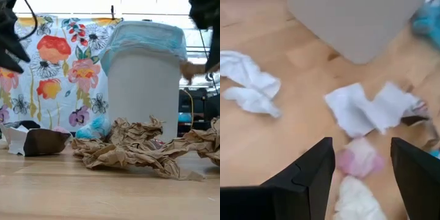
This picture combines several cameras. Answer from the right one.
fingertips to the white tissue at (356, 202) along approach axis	0.083 metres
